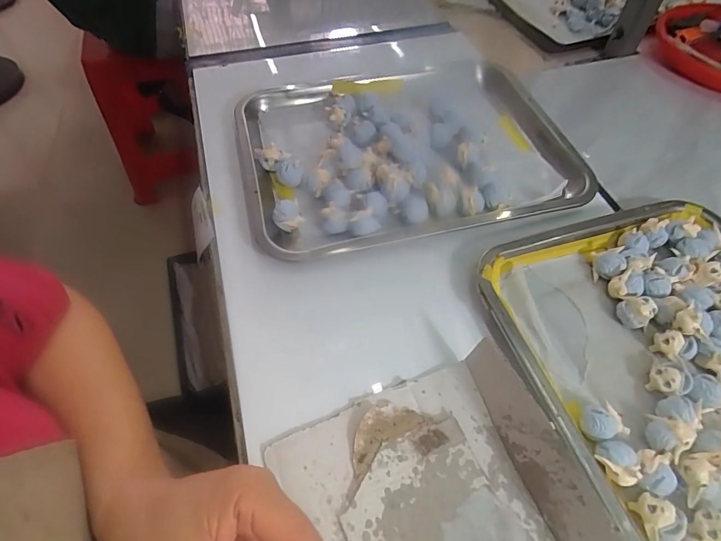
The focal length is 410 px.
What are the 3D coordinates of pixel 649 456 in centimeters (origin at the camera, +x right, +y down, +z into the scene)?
(19.7, 12.7, 28.3)

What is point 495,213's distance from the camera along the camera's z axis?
0.41m

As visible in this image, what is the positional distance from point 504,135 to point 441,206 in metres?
0.14

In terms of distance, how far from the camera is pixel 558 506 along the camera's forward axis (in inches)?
10.30

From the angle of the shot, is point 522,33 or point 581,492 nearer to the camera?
point 581,492

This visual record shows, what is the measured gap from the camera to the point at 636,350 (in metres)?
0.35

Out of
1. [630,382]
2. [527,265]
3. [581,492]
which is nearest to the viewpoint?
[581,492]

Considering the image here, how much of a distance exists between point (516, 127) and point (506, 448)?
1.187 feet

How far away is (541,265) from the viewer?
389mm

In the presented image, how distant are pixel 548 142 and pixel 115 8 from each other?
1.09 metres

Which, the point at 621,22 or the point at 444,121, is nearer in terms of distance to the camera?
the point at 444,121

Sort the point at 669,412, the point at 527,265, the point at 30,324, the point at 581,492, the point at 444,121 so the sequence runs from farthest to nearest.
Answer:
the point at 444,121, the point at 527,265, the point at 669,412, the point at 30,324, the point at 581,492

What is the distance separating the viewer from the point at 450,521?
27.0cm

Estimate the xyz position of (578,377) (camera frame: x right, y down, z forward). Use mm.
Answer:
(175, 85, 332)

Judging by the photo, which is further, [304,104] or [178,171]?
[178,171]

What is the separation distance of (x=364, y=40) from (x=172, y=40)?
2.154ft

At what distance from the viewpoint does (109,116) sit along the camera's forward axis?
137.2 centimetres

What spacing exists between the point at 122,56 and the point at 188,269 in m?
0.64

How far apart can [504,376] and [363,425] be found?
0.346 feet

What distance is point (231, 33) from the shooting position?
1.18 metres

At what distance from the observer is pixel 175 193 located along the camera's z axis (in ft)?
4.79

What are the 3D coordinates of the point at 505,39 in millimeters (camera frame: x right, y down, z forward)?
(231, -368, 659)

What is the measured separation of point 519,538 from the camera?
0.26m
